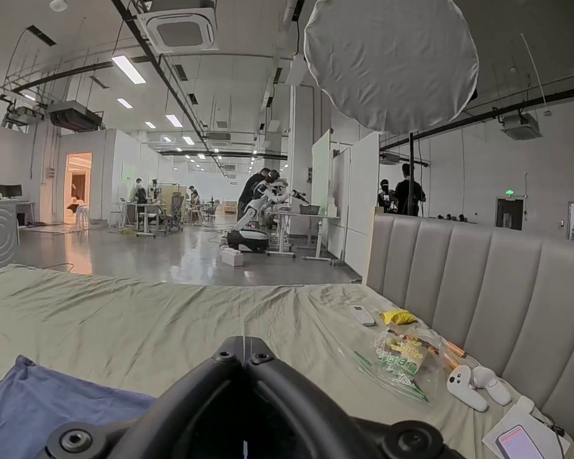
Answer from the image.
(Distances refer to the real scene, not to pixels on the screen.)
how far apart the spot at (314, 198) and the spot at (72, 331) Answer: around 4.40 metres
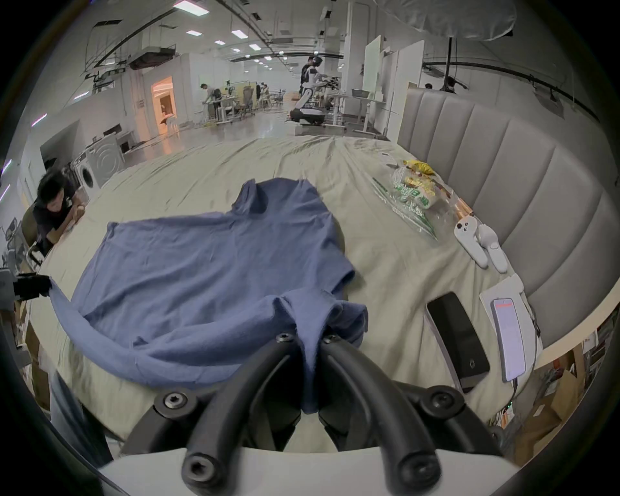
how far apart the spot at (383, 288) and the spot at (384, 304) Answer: around 0.03 metres
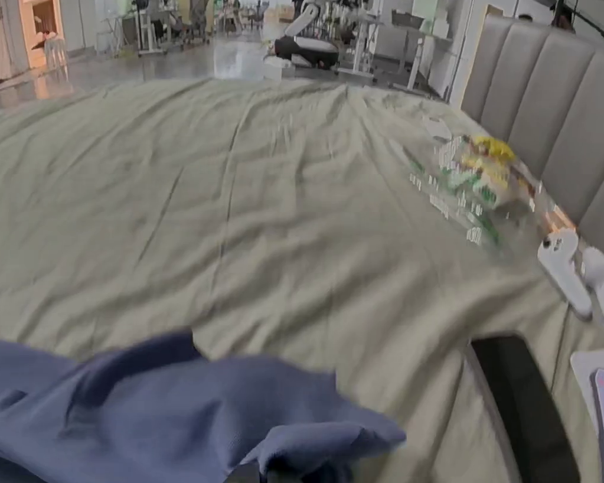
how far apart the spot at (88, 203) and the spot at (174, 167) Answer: around 0.13 metres
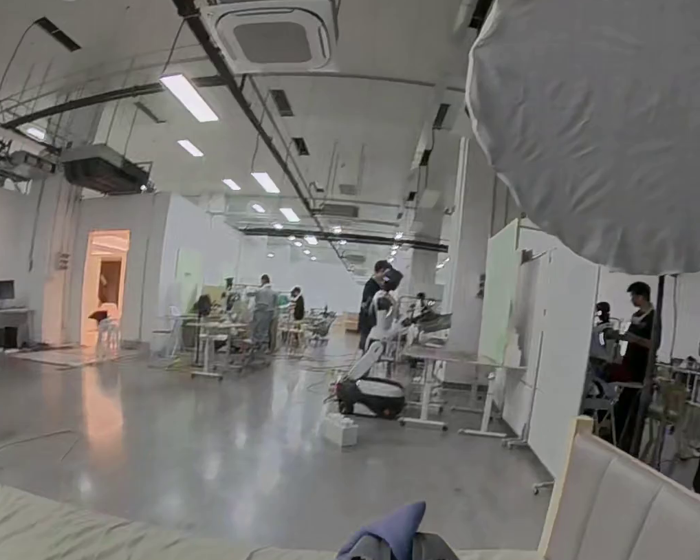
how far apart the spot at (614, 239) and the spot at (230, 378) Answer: around 5.08 metres
